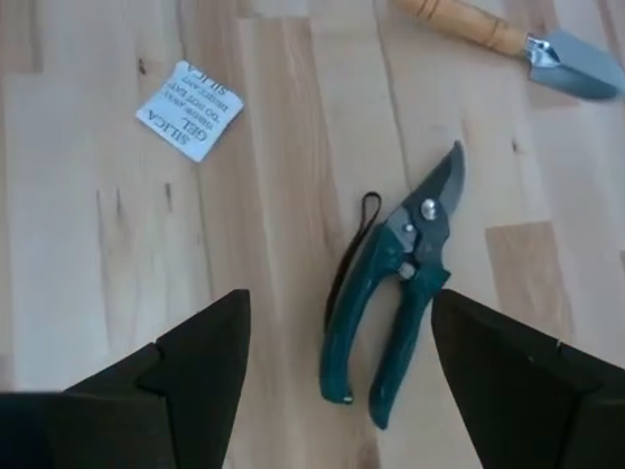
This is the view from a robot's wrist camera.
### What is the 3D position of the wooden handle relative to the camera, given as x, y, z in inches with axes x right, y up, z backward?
(4.9, 5.4, -11.0)

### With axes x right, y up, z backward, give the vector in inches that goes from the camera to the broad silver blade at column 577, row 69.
(7.5, 4.7, -11.5)

